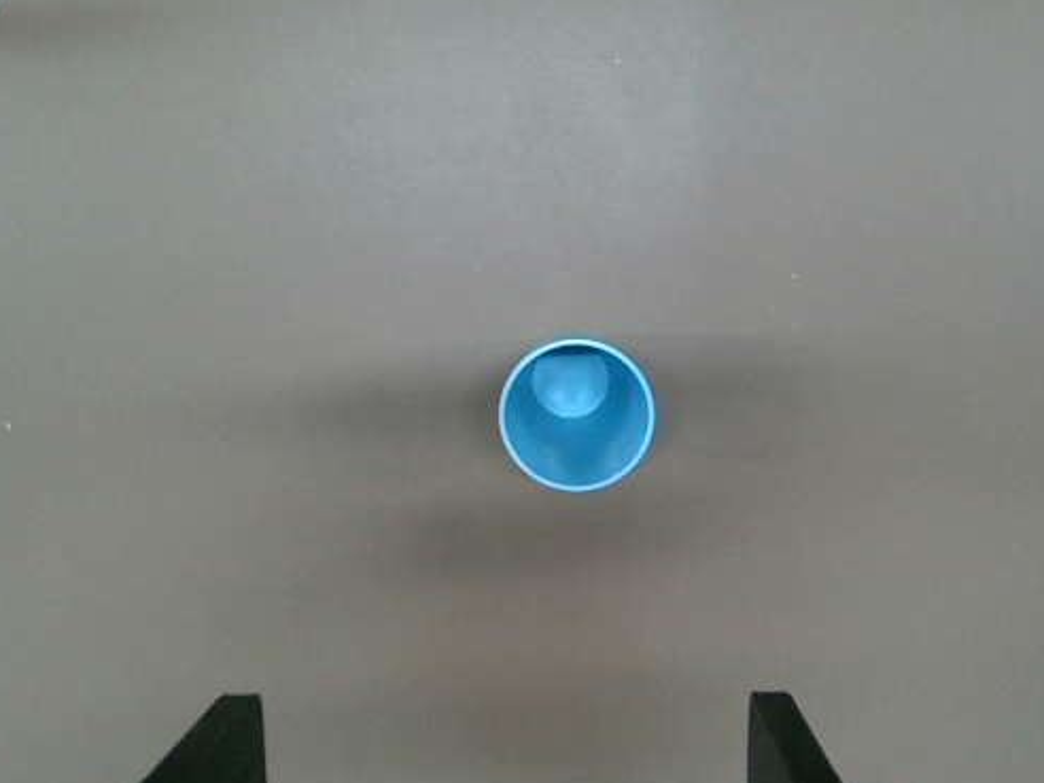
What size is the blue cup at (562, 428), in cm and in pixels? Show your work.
True span ≈ 9.0 cm
Endpoints: (522, 469), (630, 361)
Span in pixels = √((630 - 522)² + (469 - 361)²) = 153 px
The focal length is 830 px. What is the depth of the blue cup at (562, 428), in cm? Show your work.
Depth = focal length · true span / span in pixels = 830 · 9.0 / 153 = 48.8 cm
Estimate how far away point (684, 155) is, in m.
0.49
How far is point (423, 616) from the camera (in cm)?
55.2
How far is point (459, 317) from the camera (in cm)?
50.6
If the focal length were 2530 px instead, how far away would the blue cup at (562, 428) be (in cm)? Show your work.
Depth = focal length · true span / span in pixels = 2530 · 9.0 / 153 = 148.8 cm
